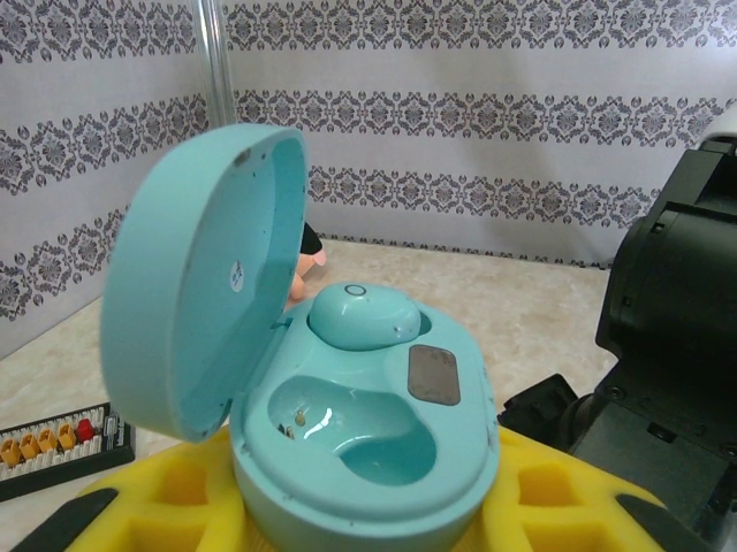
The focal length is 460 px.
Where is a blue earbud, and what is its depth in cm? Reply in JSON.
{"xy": [354, 316], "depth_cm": 8.2}
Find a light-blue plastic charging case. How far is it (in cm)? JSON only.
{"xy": [357, 401], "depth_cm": 7.2}
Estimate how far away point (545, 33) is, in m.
0.647
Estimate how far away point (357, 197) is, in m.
0.851
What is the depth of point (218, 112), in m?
0.828
